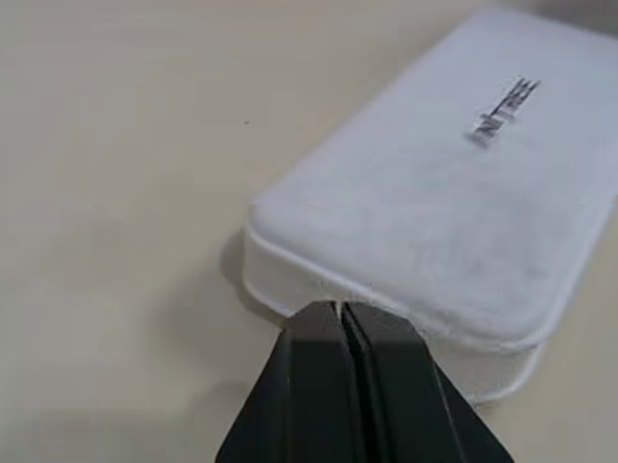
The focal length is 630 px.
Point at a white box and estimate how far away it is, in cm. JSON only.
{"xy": [452, 209], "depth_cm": 14.2}
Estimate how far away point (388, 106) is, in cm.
17.7
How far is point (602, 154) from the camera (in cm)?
16.5
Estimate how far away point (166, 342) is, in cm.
15.0
